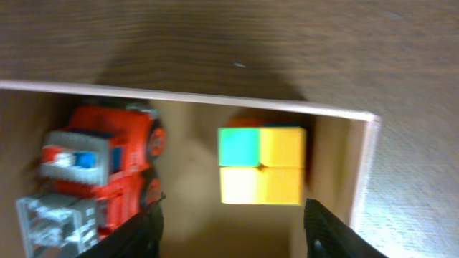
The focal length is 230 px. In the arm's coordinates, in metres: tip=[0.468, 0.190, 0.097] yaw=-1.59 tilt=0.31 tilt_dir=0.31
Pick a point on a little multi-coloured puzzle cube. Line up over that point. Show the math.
Little multi-coloured puzzle cube: pixel (262, 151)
Going straight down, the gripper lands at: (236, 172)
Error right in the picture ≈ 0.016 m
Error up in the picture ≈ 0.014 m
Picture right, in the arm's axes = (cos(yaw), sin(yaw)) = (cos(-1.59), sin(-1.59)) = (-0.019, -1.000)
Picture up, in the arm's axes = (-sin(yaw), cos(yaw)) = (1.000, -0.019)
Move = error right · picture right + error up · picture up = 0.016 · (-0.019, -1.000) + 0.014 · (1.000, -0.019) = (0.014, -0.016) m
New position = tip + move = (0.468, 0.190) + (0.014, -0.016) = (0.482, 0.174) m
Distance to move = √(0.014² + (-0.016)²) = 0.021 m
Lined up already (within 0.02 m)? 0.021 ≥ 0.02, so no
